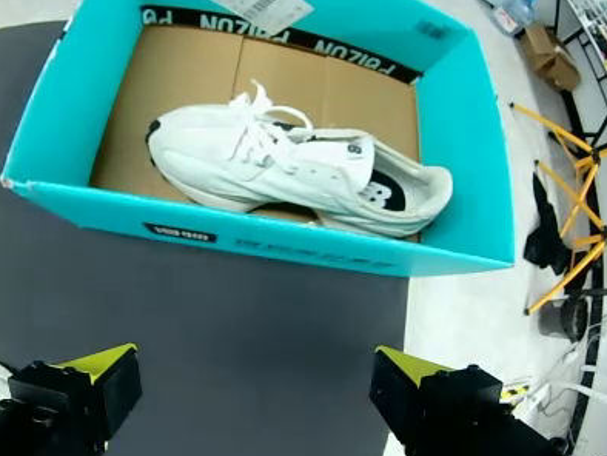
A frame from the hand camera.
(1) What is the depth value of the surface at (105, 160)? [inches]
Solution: 11.8 inches.
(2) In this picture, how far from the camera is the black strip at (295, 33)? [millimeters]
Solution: 363 millimeters.
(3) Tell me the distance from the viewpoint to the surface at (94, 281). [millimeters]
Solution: 282 millimeters.
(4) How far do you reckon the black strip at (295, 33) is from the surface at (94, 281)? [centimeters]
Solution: 37.6 centimeters.
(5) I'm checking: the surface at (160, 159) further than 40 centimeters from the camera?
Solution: No.
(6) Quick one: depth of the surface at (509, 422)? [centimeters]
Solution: 6.2 centimeters.
